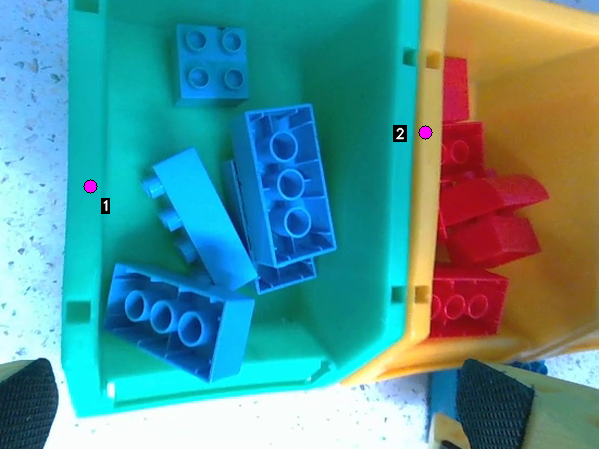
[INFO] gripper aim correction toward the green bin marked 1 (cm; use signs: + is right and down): [-4.9, -2.8]
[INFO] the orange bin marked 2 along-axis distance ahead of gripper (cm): 8.9
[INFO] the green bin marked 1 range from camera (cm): 12.2
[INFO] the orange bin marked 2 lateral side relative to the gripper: right
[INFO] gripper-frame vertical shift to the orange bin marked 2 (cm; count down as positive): -3.4
